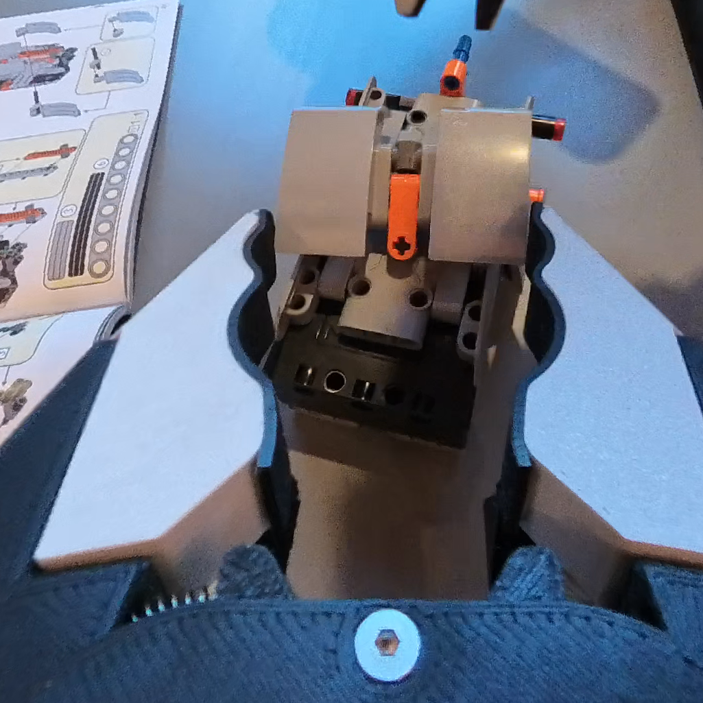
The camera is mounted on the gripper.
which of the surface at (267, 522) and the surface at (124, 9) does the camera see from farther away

Seen from the camera, of the surface at (267, 522) and the surface at (124, 9) the further one is the surface at (124, 9).

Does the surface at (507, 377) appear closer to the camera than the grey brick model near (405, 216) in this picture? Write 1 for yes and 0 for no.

0

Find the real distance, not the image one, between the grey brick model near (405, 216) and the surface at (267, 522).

The grey brick model near (405, 216) and the surface at (267, 522) are 8.3 centimetres apart.

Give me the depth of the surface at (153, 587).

In camera coordinates, the surface at (153, 587) has a depth of 7.1 centimetres.

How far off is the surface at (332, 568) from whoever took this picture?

Seen from the camera, the surface at (332, 568) lies at a depth of 16.4 centimetres.

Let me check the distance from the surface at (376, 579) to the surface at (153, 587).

The estimated distance from the surface at (153, 587) to the surface at (376, 579) is 10.1 centimetres.

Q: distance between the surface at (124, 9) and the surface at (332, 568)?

The Euclidean distance from the surface at (124, 9) to the surface at (332, 568) measures 28.2 centimetres.

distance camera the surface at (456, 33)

From the viewpoint of this photo, the surface at (456, 33) is 23.6 centimetres away.

